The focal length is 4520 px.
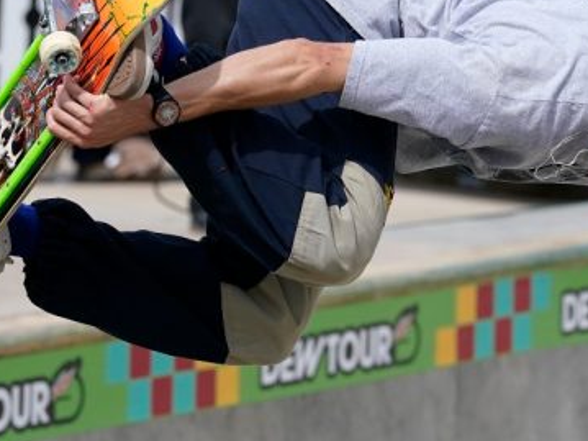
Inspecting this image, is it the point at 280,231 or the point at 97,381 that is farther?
the point at 97,381

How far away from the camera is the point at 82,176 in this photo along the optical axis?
65.8ft

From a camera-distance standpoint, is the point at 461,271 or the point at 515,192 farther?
the point at 515,192

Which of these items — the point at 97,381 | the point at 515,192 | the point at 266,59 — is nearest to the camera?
the point at 266,59

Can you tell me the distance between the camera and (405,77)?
29.4 feet

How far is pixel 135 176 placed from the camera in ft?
65.1

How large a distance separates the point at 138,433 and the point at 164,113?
344 centimetres

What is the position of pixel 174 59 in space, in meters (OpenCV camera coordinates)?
(-0.25, -0.33, 9.41)

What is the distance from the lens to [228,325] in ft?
33.3

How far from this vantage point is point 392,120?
924 cm

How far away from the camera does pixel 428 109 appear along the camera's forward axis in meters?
8.98

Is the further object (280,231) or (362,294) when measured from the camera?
(362,294)

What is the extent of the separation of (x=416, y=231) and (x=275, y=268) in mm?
6520

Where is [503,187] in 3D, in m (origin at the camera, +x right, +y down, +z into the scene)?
(0.92, -0.14, 19.82)

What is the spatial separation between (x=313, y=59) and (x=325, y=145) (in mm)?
631

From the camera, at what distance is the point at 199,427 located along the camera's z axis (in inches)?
502

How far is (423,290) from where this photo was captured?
13.9 meters

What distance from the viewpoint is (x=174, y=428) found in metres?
12.6

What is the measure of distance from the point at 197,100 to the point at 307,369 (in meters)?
4.31

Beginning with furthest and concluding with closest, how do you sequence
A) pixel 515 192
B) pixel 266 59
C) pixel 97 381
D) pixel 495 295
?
pixel 515 192
pixel 495 295
pixel 97 381
pixel 266 59

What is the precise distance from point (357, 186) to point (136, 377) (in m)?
2.98

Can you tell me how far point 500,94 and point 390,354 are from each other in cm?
477

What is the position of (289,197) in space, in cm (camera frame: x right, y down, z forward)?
(-1, -5, 931)
